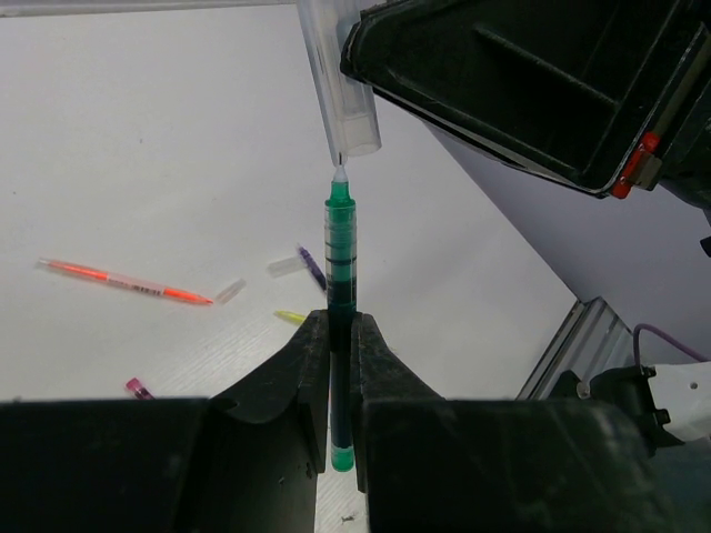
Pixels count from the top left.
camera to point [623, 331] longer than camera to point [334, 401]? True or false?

True

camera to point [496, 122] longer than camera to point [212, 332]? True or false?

False

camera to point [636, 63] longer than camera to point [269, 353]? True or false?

False

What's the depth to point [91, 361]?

34.8 cm

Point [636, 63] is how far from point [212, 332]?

37.4 cm

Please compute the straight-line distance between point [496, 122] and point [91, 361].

35.8 cm

